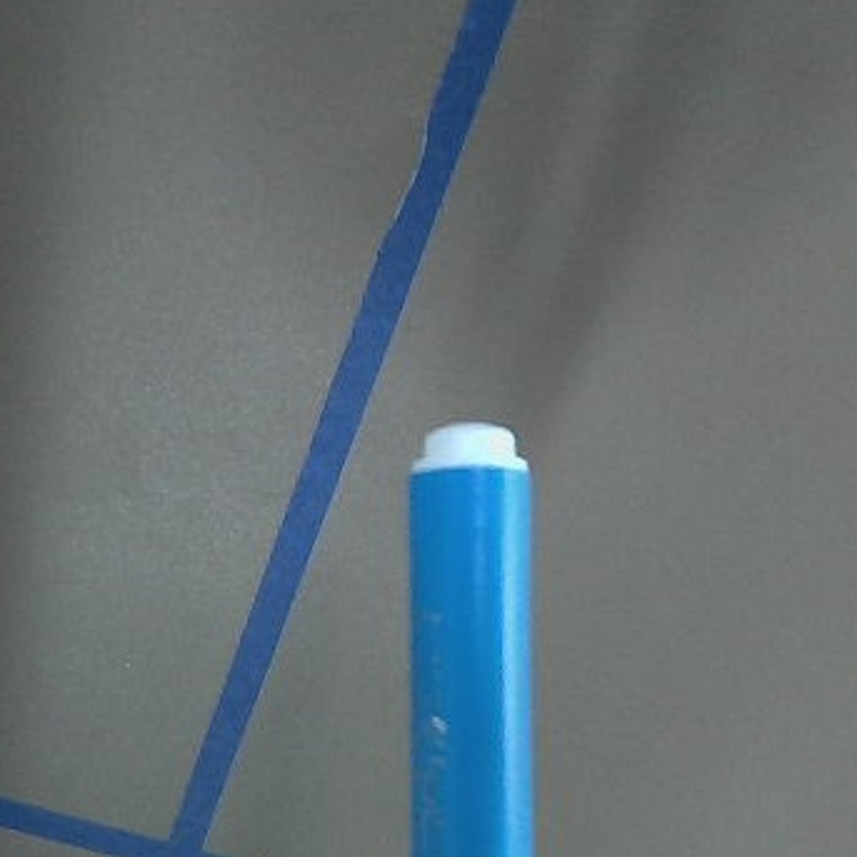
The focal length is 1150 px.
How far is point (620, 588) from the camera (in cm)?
31.4
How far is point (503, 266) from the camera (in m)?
0.28
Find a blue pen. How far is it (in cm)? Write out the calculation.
Position in the image: (473, 480)
Edge pixels: (412, 787), (529, 786)
Size in pixels = √((529 - 412)² + (787 - 786)²) = 117 px
Actual size ≈ 1.3 cm
Distance = focal length × actual size / size in pixels = 1150 × 1.3 / 117 = 12.8 cm
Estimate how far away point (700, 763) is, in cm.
33.7
